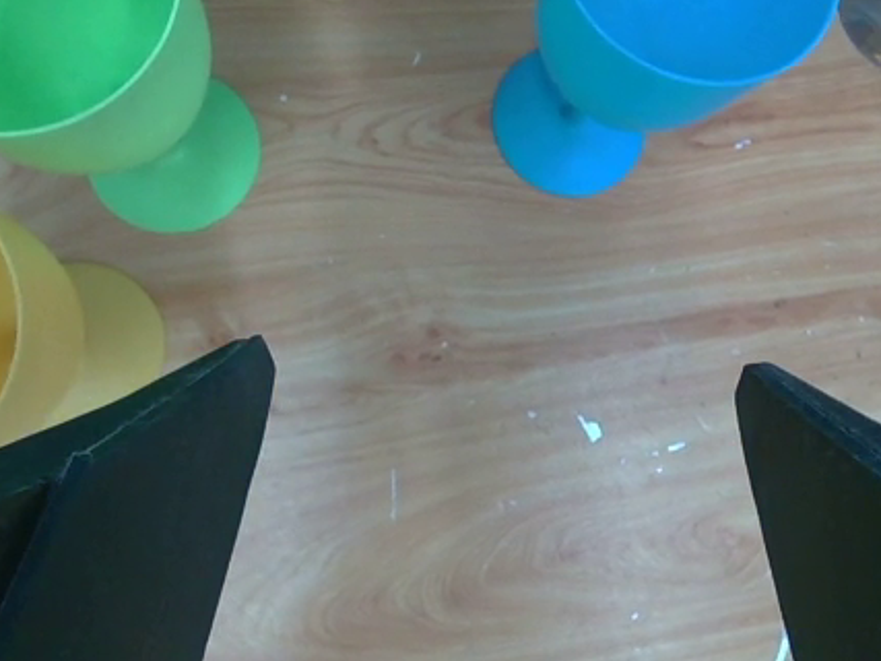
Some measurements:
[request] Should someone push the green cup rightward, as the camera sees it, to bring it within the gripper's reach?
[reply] Yes.
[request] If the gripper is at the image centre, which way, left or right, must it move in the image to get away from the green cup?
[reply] Right.
